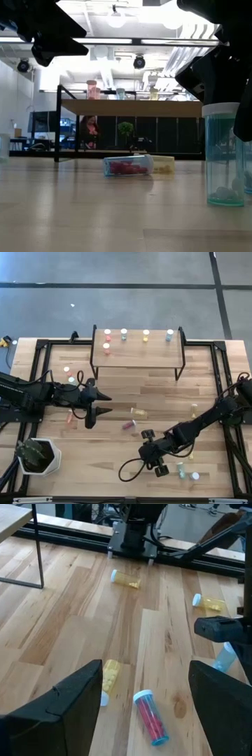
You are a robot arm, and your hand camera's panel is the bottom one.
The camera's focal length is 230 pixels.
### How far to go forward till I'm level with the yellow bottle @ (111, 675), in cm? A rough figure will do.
approximately 19 cm

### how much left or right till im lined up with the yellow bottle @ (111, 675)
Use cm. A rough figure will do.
left by 4 cm

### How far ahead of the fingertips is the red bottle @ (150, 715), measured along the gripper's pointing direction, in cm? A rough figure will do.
approximately 13 cm

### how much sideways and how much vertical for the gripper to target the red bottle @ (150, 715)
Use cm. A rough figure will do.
right by 2 cm, then down by 13 cm

